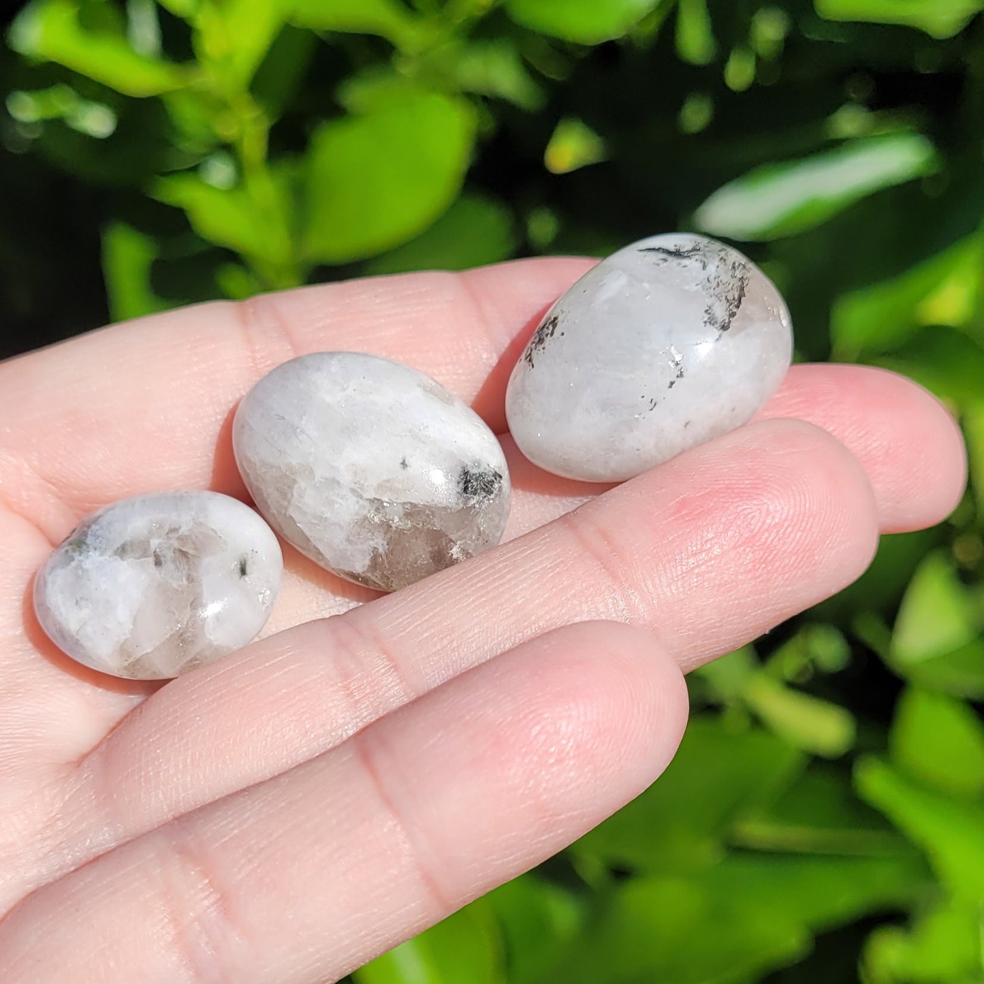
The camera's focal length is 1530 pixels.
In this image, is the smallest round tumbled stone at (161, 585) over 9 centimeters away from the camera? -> yes
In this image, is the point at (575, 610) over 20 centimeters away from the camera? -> no
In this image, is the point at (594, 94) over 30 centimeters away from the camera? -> no
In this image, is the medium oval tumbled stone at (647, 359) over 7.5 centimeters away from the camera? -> yes
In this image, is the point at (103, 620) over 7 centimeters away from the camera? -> yes
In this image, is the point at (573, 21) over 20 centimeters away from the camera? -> no
